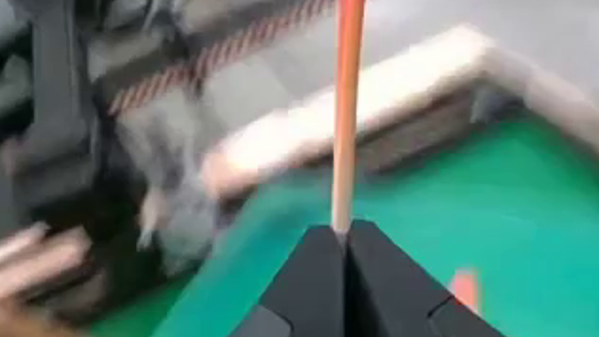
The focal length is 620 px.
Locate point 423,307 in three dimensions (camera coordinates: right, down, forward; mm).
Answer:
(14, 16, 74)

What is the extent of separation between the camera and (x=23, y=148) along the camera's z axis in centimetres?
44.8

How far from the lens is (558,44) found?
218.4cm

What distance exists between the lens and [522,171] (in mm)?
515

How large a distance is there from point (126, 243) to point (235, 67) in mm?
2247

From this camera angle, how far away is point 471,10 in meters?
2.56

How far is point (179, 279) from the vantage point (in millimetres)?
522

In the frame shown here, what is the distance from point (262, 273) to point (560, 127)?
27.4 centimetres

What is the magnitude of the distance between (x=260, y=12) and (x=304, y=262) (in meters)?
3.10

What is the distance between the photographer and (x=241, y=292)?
45.7 centimetres

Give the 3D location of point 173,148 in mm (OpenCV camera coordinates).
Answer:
(-138, -22, 659)

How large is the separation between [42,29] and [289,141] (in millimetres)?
265

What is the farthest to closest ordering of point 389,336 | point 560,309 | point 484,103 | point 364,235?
point 484,103
point 560,309
point 364,235
point 389,336

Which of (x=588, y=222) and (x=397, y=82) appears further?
(x=397, y=82)

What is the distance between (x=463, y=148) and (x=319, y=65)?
1970 mm

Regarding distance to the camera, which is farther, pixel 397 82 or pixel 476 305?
pixel 397 82

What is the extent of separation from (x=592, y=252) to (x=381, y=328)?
1.330 feet

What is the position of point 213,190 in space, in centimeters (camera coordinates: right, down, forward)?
(-8.4, 2.1, 58.8)

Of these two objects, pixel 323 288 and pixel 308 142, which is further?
pixel 308 142

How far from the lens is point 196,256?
1.716 feet

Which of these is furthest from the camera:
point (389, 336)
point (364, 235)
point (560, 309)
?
point (560, 309)

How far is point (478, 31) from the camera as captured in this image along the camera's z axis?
2415 millimetres

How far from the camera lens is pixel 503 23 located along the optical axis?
7.863 ft
